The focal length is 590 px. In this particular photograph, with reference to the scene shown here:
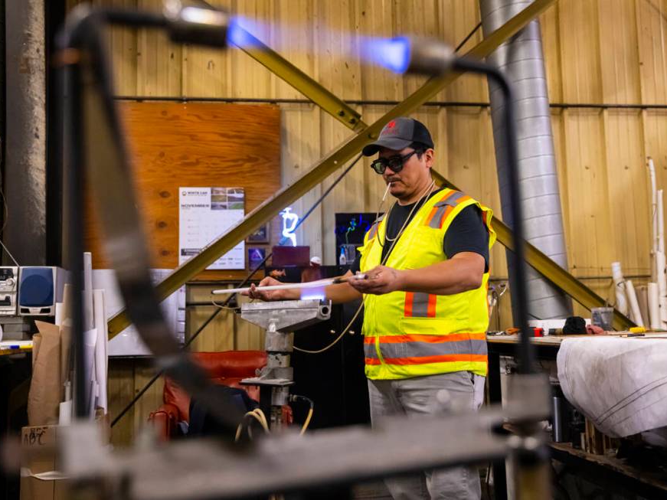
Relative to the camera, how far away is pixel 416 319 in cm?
192

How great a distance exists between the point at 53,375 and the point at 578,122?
4.69 metres

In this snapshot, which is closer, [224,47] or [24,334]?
[224,47]

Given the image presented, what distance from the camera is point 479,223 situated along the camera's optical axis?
1946 mm

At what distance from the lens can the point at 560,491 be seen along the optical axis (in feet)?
9.34

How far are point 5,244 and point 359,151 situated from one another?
2434mm

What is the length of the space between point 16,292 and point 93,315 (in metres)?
0.55

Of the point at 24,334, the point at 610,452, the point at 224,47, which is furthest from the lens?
the point at 24,334

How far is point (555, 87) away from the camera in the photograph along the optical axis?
533cm

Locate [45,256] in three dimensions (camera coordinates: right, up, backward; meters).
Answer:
(-1.94, -0.04, -3.95)

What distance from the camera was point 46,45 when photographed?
4.33 m

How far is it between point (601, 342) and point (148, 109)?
3948mm

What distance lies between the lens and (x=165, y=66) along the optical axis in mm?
4850

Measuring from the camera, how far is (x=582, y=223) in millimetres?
5223

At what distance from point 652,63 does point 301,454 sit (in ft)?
19.9

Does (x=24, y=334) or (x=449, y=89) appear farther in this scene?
(x=449, y=89)

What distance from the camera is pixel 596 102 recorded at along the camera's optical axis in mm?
5372

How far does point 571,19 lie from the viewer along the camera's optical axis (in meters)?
5.40

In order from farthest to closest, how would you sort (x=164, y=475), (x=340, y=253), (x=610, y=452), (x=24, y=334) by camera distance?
(x=340, y=253) → (x=24, y=334) → (x=610, y=452) → (x=164, y=475)

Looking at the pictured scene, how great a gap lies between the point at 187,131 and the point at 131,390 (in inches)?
82.0

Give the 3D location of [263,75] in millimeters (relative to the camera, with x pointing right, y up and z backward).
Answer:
(-592, 1464, -4958)

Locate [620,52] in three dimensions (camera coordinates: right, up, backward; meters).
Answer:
(2.61, 1.79, -5.46)

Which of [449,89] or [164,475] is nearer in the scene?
[164,475]
